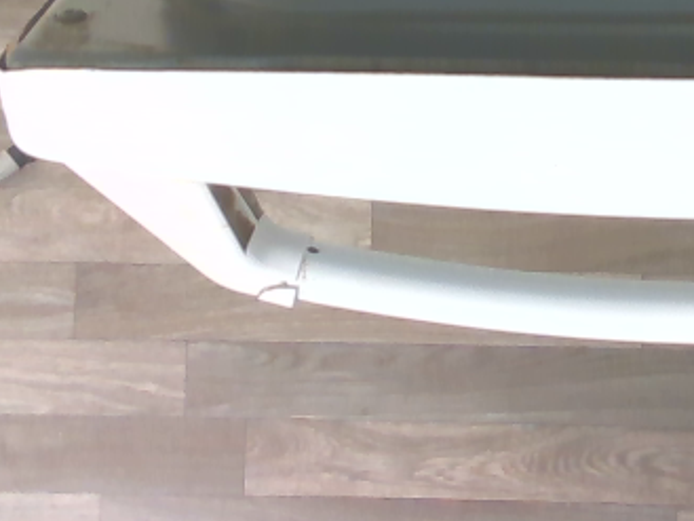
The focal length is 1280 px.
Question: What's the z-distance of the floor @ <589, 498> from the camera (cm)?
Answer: 107.8

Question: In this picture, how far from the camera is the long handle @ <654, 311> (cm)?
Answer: 43.2

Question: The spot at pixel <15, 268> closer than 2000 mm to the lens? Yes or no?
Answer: yes

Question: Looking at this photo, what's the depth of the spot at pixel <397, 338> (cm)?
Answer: 109.7

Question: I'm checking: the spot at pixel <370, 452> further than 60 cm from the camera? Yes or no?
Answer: yes

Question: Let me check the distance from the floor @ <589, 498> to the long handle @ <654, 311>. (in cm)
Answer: 67.8

